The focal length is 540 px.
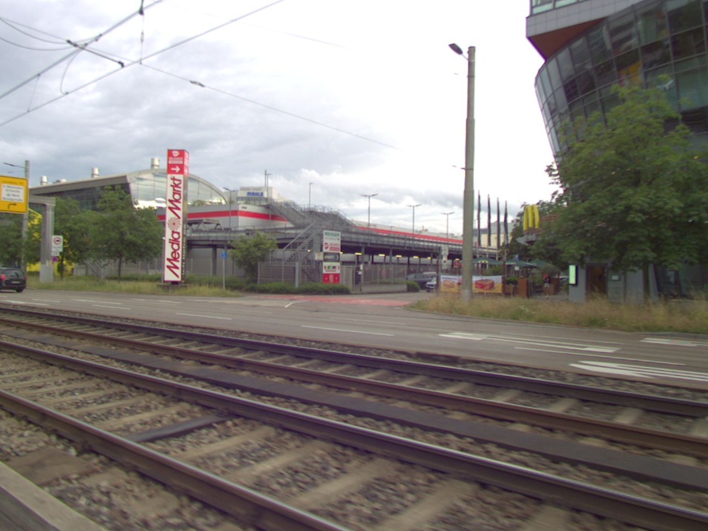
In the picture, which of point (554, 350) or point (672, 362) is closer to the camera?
point (672, 362)

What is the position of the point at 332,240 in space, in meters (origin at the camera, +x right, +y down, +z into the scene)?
(-1.69, -1.87, 42.20)

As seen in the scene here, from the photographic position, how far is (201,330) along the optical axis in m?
12.1

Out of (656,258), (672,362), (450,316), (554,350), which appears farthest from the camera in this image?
(450,316)

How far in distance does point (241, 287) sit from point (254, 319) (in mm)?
24871

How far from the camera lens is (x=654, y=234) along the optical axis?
17458mm

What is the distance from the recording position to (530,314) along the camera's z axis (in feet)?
63.6

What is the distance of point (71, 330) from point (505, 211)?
4259 cm

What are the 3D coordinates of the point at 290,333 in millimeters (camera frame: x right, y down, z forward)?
(-1507, 1542, 12784)

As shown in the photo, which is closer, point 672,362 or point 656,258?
point 672,362

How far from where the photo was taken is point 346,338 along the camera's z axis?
39.7 feet

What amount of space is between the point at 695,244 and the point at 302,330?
41.1 feet

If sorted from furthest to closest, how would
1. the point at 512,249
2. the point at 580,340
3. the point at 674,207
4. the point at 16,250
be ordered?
the point at 512,249
the point at 16,250
the point at 674,207
the point at 580,340

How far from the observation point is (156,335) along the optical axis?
12.0 metres

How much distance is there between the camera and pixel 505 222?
5000cm

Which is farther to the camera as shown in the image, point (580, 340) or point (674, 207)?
point (674, 207)

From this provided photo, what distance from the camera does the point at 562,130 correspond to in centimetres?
2101

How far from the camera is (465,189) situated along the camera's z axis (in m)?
24.2

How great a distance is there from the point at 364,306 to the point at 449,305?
19.1 ft

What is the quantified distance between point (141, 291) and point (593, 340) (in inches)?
1229

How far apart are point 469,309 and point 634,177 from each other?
7317mm

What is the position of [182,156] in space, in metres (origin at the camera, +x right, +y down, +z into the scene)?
(-12.06, -7.44, 37.24)

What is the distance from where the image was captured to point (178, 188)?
37.2m
